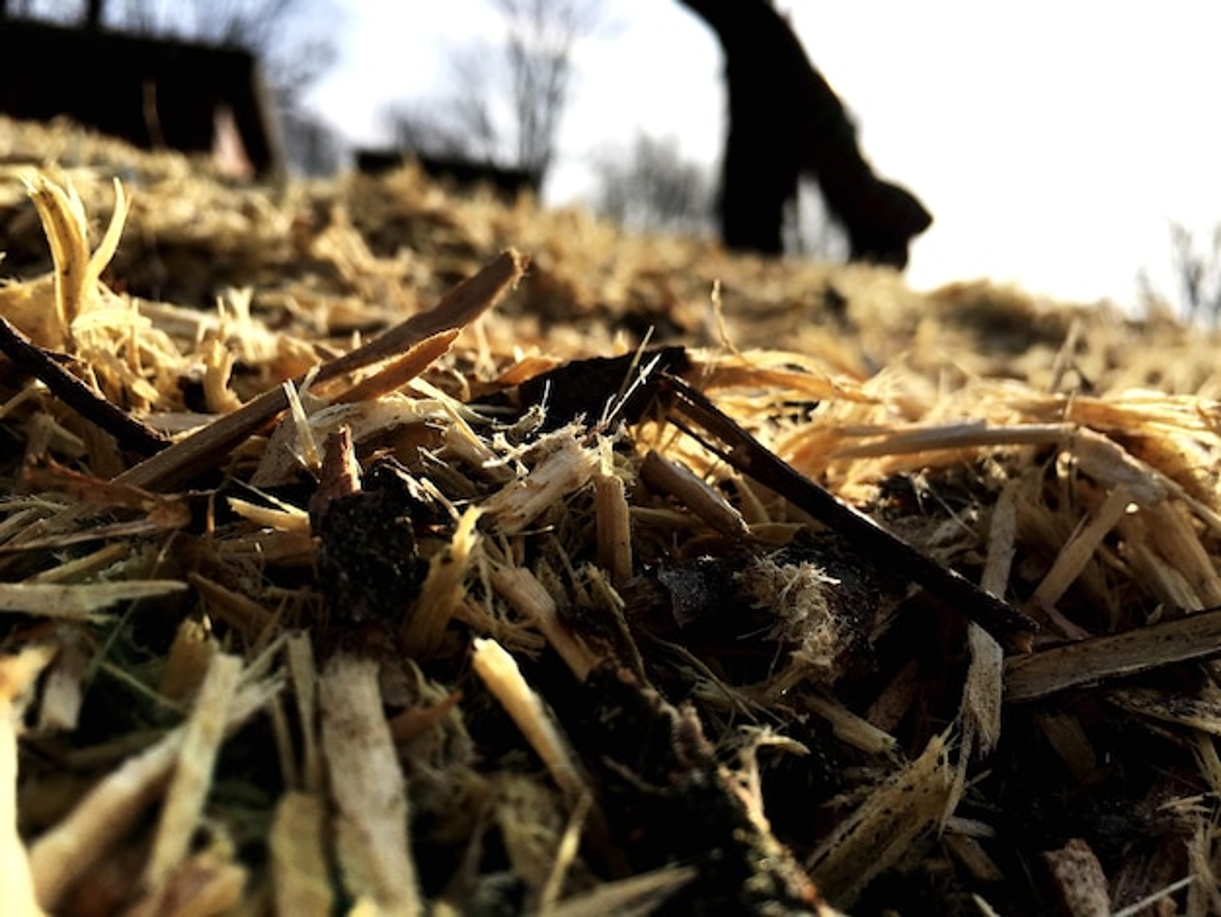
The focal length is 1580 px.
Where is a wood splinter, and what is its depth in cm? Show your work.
Pixel: (845, 516)
Edges: (662, 387), (1028, 644)
Span in the image = √((1028 - 662)² + (644 - 387)²) = 447 px
Physical span ≈ 8.0 cm
Depth = focal length · physical span / span in the image = 1580 · 8.0 / 447 = 28.3 cm
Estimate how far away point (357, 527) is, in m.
0.241
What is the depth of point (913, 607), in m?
0.289
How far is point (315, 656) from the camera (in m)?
0.240
